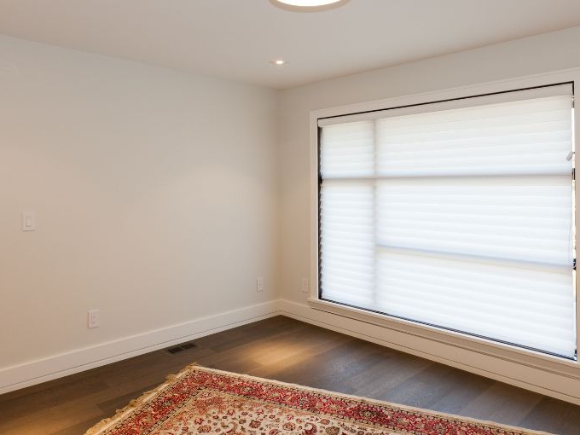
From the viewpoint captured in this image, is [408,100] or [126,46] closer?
[126,46]

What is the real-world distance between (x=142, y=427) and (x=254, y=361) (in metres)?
1.21

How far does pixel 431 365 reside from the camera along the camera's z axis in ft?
11.8

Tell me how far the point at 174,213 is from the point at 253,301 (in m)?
1.33

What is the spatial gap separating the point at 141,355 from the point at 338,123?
269 cm

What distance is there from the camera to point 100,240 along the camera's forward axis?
3332mm

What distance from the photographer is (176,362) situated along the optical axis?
3.44 metres

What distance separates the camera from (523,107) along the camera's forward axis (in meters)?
3.26

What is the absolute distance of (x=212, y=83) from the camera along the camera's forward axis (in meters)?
4.11

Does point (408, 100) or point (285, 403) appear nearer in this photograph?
point (285, 403)

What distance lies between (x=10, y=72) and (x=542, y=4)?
3255mm

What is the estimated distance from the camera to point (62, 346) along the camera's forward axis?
3127 mm

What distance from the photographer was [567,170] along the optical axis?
3.10m

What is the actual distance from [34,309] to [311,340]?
2.31 m

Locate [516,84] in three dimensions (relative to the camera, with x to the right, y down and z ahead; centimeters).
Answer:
(152, -90, 324)

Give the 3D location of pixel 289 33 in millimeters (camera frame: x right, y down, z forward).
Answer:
(-12, -1214, 2980)

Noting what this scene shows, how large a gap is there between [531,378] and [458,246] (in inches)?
39.6

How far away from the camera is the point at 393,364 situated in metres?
3.58

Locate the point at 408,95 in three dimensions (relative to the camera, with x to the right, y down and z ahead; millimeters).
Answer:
(950, -995, 3770)

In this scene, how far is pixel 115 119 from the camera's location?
3384 millimetres

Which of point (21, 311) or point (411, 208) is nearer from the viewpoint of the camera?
point (21, 311)
